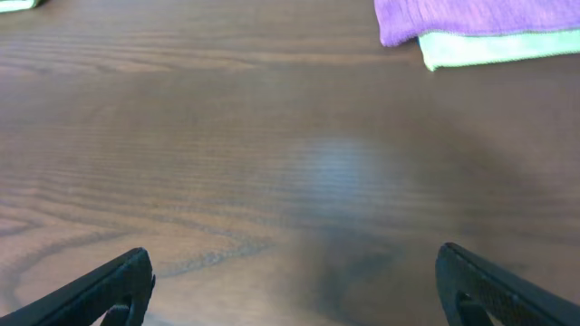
The approach depth from the fingertips to the purple cloth seen at column 410, row 17 is about 0.245 m.
Relative to my fingers, the purple cloth seen at column 410, row 17 is on my right.
On the wrist cam picture, the purple cloth seen at column 410, row 17 is away from where the fingers aim, vertically, by 0.081 m up.
